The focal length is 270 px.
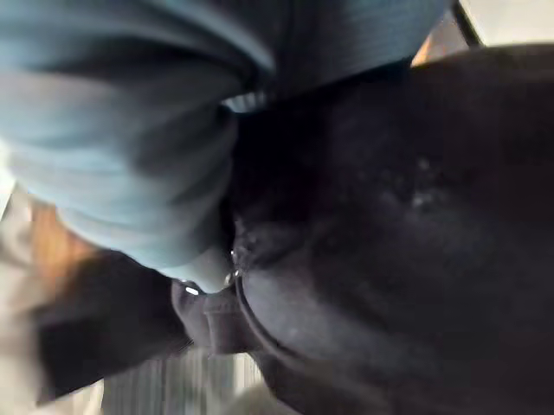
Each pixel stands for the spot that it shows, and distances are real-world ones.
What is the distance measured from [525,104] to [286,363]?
14.9 centimetres

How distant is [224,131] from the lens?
0.082m

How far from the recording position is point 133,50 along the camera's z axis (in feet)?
0.176

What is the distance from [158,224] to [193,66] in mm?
46

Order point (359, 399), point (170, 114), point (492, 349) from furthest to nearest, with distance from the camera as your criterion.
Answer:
point (359, 399) → point (492, 349) → point (170, 114)

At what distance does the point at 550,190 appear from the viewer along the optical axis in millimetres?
96

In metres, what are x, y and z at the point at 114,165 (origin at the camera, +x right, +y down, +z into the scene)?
(-0.036, -0.013, 0.067)

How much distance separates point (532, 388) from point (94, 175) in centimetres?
14.4

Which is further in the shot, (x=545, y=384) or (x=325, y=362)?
(x=325, y=362)

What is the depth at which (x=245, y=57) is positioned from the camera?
0.247 ft

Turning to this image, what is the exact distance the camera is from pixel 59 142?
6.2 centimetres

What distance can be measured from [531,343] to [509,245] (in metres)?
0.032

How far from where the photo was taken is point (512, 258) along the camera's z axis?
0.093m

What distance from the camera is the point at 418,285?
112mm

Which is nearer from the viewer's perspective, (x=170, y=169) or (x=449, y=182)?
(x=170, y=169)

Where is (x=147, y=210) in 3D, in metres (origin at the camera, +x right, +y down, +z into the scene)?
(-0.034, -0.003, 0.081)

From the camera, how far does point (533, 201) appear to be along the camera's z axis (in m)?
0.095

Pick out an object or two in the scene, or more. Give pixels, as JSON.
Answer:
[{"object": "black garment", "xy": [389, 260]}, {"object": "blue-grey cloth", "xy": [130, 130]}]
